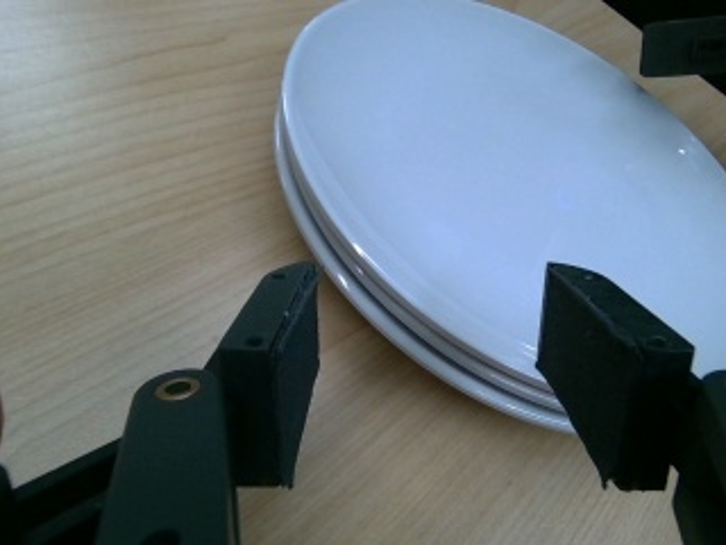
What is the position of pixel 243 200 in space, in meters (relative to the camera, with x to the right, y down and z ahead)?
(-0.040, -0.024, 0.168)

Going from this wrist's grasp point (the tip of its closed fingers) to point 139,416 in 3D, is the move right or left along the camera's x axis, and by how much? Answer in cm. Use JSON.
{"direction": "left", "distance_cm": 4.4}

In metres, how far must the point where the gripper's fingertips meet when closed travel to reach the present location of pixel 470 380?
0.036

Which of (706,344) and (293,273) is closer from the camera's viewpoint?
(293,273)

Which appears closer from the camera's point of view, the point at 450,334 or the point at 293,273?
the point at 293,273

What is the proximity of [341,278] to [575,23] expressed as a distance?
325mm

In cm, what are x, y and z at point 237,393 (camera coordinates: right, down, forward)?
(-1.8, 1.8, 7.4)

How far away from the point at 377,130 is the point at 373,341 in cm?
8.0

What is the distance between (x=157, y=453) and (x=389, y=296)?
0.083 meters

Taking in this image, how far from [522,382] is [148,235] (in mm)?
114

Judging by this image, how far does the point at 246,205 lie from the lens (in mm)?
167

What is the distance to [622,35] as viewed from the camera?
1.193ft

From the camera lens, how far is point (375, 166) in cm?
17.4

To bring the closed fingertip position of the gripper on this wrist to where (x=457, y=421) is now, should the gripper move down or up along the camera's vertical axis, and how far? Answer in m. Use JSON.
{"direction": "down", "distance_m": 0.037}

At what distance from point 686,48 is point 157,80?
8.96 inches

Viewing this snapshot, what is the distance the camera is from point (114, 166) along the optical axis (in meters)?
0.160

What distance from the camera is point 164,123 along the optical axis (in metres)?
0.176

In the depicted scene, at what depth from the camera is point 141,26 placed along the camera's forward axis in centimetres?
20.3

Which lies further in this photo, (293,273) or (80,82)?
(80,82)

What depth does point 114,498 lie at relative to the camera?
52 mm

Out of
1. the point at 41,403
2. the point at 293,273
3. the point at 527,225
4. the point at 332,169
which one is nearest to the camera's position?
the point at 293,273

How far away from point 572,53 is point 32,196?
245mm

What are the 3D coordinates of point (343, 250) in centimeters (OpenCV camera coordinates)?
(-0.5, -0.6, 12.8)

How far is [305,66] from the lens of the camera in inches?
6.76

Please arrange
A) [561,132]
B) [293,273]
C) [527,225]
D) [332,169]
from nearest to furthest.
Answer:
[293,273] → [332,169] → [527,225] → [561,132]

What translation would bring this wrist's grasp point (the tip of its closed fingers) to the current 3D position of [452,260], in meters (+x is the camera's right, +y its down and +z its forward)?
(0.015, -0.012, 0.053)

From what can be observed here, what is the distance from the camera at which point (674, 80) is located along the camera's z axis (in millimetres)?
344
